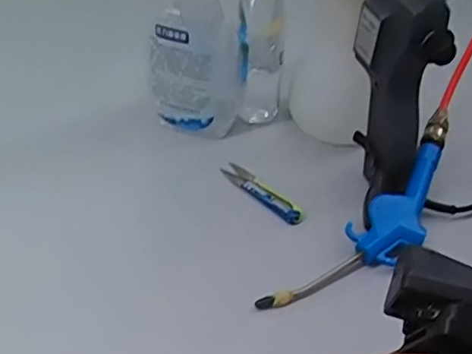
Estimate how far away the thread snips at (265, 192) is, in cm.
57.1
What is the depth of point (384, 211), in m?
0.513
